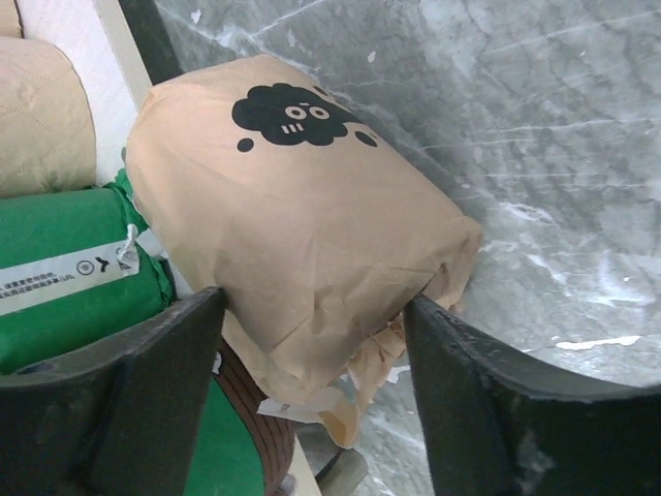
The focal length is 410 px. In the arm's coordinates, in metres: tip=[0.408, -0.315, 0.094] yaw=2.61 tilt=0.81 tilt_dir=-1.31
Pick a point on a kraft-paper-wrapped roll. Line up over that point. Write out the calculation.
Kraft-paper-wrapped roll: at (46, 128)
Where the gripper would land: (332, 301)
Error right in the image ≈ -0.202 m
Error up in the image ≈ 0.060 m
Image right, in the arm's axes = (cos(yaw), sin(yaw)) = (cos(2.61), sin(2.61)) = (-0.862, 0.507)
Image up, in the arm's axes = (-sin(yaw), cos(yaw)) = (-0.507, -0.862)
Move = error right · image right + error up · image up = -0.202 · (-0.862, 0.507) + 0.060 · (-0.507, -0.862) = (0.144, -0.154) m
Goal = tip + move = (0.408, -0.315) + (0.144, -0.154) = (0.552, -0.469) m
Distance to move = √(0.144² + (-0.154)²) = 0.211 m
Lined up before the move (within 0.02 m)? 0.211 ≥ 0.02, so no
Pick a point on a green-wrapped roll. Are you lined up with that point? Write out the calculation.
Green-wrapped roll: at (79, 281)
Where the gripper would land: (332, 301)
Error right in the image ≈ -0.131 m
Error up in the image ≈ -0.012 m (as if seen from straight overhead; perspective puts the point's pixel above the landing spot)
Image right, in the arm's axes = (cos(yaw), sin(yaw)) = (cos(2.61), sin(2.61)) = (-0.862, 0.507)
Image up, in the arm's axes = (-sin(yaw), cos(yaw)) = (-0.507, -0.862)
Move = error right · image right + error up · image up = -0.131 · (-0.862, 0.507) + (-0.012) · (-0.507, -0.862) = (0.119, -0.056) m
Goal = tip + move = (0.408, -0.315) + (0.119, -0.056) = (0.527, -0.371) m
Distance to move = √(0.119² + (-0.056)²) = 0.132 m
Lined up (within 0.02 m)? 0.132 ≥ 0.02, so no
